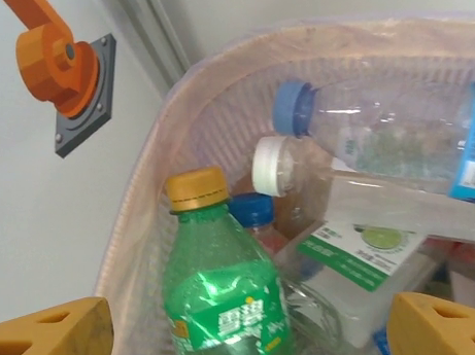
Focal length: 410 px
The green bottle at (226, 314) lies ahead of the gripper tips, along the gripper axis, by 7 cm.
The lateral move that lines the hand up with the green bottle at (226, 314) is 1 cm to the left.
